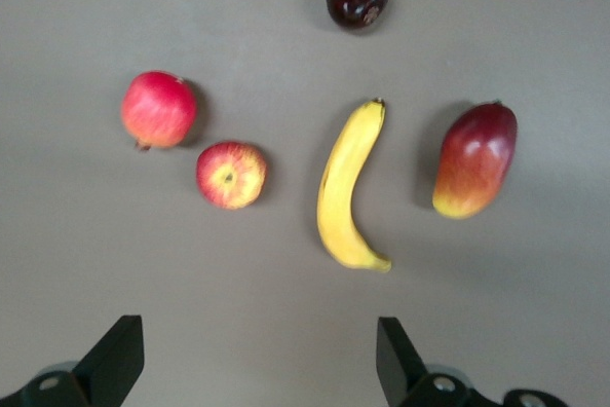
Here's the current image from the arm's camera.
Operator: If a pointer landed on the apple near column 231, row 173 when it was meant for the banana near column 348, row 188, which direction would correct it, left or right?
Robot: Right.
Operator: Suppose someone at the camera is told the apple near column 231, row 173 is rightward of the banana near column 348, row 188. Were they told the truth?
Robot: No.
